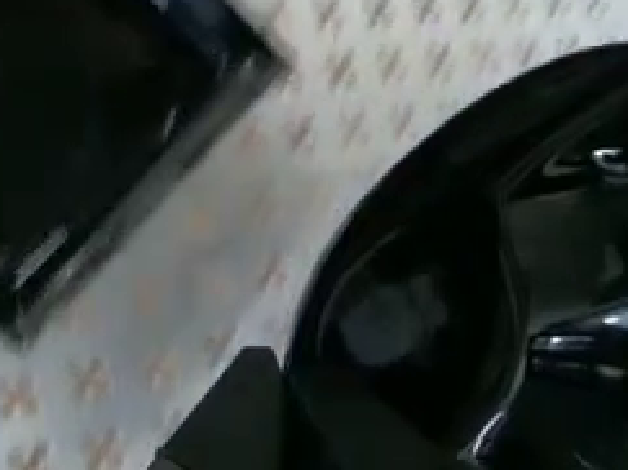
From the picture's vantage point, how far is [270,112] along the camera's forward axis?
14.8 centimetres

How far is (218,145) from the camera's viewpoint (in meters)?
0.141

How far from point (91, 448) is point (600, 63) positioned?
0.317 ft

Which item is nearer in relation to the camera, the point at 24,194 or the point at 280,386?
the point at 280,386

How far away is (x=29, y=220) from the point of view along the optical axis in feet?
0.373

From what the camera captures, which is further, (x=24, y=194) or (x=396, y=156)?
(x=396, y=156)

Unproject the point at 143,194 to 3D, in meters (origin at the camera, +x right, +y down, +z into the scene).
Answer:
(-0.027, -0.006, 0.129)

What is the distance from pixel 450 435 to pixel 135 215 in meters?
0.059

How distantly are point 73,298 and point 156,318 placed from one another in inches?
0.54

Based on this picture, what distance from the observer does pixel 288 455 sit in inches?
3.50

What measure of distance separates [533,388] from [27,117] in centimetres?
8.8

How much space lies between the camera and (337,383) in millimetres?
95

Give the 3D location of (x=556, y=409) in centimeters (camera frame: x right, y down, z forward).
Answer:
(3.8, 2.8, 13.8)

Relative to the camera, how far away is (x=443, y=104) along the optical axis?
0.166 m

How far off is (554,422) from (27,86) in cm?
9.7

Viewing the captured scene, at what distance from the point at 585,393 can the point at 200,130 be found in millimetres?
75

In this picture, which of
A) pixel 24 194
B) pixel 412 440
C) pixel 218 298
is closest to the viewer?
pixel 412 440

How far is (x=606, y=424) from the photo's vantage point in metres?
0.142

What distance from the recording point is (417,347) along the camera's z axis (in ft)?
0.413

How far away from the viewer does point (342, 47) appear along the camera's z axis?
15.7cm

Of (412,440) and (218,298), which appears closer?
(412,440)

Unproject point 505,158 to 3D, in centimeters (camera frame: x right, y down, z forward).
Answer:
(2.8, -1.1, 12.9)

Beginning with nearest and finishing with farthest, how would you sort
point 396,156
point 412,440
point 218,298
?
point 412,440 → point 218,298 → point 396,156
